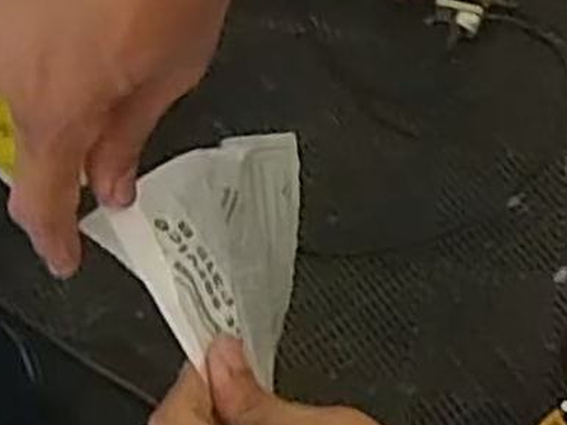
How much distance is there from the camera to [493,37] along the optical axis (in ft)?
5.430

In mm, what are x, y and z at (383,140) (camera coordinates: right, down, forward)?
(163, -116, 1596)

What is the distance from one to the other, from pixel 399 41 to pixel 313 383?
0.603 metres

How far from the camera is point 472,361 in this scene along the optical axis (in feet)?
4.782

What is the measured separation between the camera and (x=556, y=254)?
1.504 meters

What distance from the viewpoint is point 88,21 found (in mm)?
294

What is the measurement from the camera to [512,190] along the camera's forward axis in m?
1.535

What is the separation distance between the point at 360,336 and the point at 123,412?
36.1cm

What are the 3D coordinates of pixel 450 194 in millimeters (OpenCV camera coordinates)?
(265, -28, 1547)

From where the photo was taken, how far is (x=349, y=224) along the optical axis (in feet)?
5.110

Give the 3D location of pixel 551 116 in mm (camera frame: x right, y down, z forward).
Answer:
(436, -157, 1580)

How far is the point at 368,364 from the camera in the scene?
4.826 ft

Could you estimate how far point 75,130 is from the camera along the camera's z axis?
315mm

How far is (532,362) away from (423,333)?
16.8 centimetres

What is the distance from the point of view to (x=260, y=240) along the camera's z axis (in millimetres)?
863
